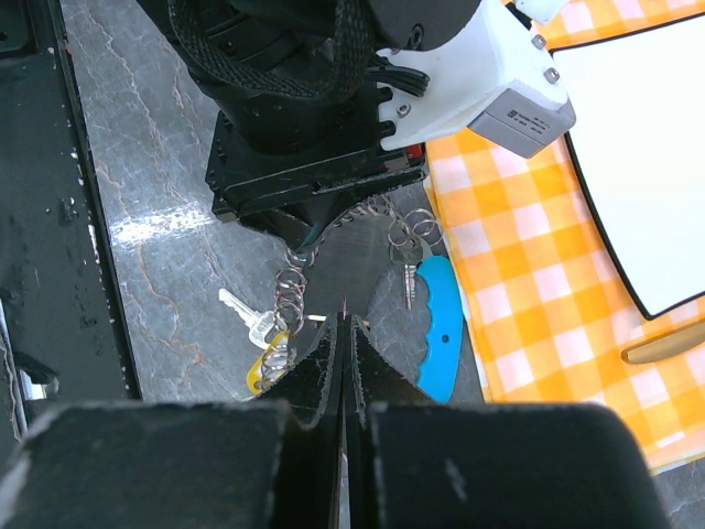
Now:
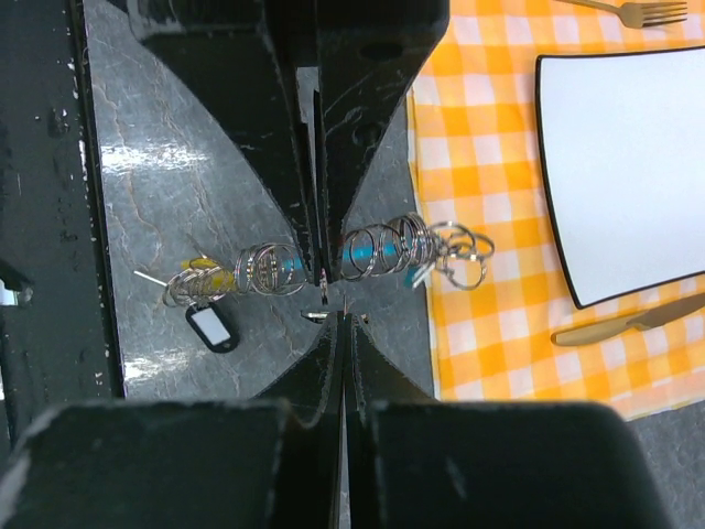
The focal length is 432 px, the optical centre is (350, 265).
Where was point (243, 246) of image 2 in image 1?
[262, 304]
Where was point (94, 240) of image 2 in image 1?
[112, 322]
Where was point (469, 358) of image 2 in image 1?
[527, 393]
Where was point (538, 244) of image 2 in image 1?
[586, 252]
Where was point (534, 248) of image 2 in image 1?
[583, 258]
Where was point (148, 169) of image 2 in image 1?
[157, 241]
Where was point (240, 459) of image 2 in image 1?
on the gripper
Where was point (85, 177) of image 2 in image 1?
[97, 260]
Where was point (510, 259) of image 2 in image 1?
[557, 274]
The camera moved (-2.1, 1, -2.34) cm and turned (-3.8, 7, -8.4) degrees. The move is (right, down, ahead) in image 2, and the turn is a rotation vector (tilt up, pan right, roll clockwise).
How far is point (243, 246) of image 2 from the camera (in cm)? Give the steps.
In image 1: (262, 304)
Lens distortion: small
Without the rotation = (262, 304) rotated by (3.8, -7, 8.4) degrees = (203, 259)
Disparity in x = 203 - 243 = -40 px
Pixels from centre = 203 - 350 = -147 px
Depth = (focal length * move right - pixels from centre * move ahead) / disparity = (432 * (-2.1) - (-147) * (-2.34)) / (-40) = (-907.2 - 343.98) / (-40) = -1251.18 / (-40) = 31.3 cm
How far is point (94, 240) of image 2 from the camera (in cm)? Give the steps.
In image 1: (112, 322)
Lens distortion: small
Without the rotation = (112, 322) rotated by (3.8, -7, 8.4) degrees = (35, 255)
Disparity in x = 35 - 94 = -59 px
Pixels from centre = 35 - 350 = -315 px
Depth = (focal length * move right - pixels from centre * move ahead) / disparity = (432 * (-2.1) - (-315) * (-2.34)) / (-59) = (-907.2 - 737.1) / (-59) = -1644.3 / (-59) = 27.9 cm
